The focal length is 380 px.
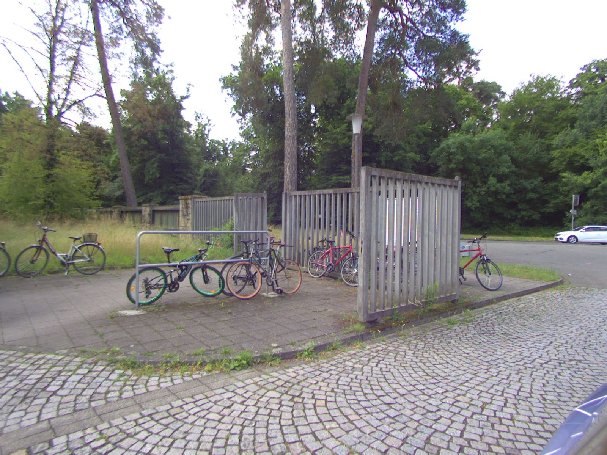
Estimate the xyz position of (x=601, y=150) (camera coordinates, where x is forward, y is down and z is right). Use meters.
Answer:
(38.01, -7.24, 28.85)

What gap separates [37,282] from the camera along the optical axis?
7.33 metres

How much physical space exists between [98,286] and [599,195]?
4530 cm

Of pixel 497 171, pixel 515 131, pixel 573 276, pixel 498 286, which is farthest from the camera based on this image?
pixel 515 131

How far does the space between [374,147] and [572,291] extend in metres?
30.4

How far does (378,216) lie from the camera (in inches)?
216

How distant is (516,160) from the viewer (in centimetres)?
4479

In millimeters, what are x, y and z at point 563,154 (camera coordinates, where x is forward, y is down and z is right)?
(39829, -7249, 26445)

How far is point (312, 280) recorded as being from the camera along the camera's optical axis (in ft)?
29.3

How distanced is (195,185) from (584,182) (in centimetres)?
4129

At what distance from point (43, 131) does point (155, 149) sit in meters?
31.5

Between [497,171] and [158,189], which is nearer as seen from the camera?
[497,171]

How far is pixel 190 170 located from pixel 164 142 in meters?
9.83

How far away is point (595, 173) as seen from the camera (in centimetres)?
3657

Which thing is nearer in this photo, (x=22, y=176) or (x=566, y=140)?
(x=22, y=176)

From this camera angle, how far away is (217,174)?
45.2 meters

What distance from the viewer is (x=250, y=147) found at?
66395 millimetres

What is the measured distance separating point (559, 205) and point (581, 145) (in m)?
7.99

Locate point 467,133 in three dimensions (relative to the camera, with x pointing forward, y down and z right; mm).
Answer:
(39497, -9325, 16771)

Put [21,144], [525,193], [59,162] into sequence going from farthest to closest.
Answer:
[525,193], [59,162], [21,144]

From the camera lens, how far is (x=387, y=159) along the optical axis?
37.3 m

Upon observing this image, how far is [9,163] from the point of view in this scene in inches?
880
